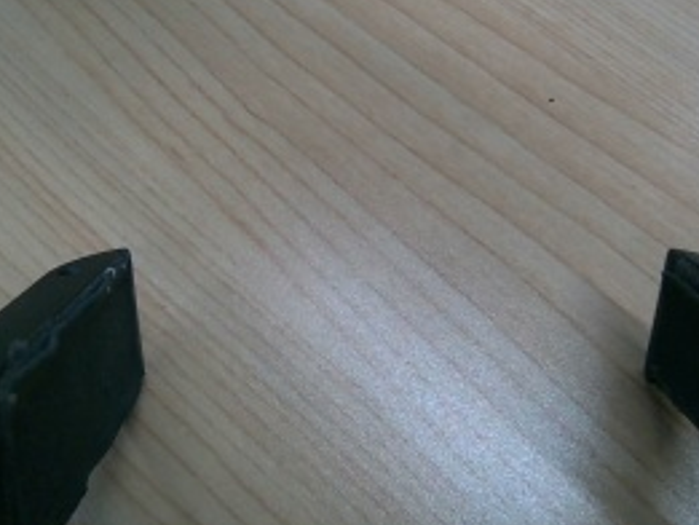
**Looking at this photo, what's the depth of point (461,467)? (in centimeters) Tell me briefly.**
Point (461,467) sits 9.4 centimeters from the camera.

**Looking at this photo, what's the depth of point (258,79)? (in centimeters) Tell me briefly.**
Point (258,79) sits 12.9 centimeters from the camera.

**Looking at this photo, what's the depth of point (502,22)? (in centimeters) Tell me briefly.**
Point (502,22) sits 13.7 centimeters from the camera.

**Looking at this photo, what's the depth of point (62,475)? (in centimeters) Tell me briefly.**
Point (62,475) sits 6.7 centimeters from the camera.

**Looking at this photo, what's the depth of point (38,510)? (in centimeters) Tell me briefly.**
Point (38,510) sits 6.3 centimeters from the camera.

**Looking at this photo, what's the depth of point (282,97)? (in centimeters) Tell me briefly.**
Point (282,97) sits 12.7 centimeters from the camera.

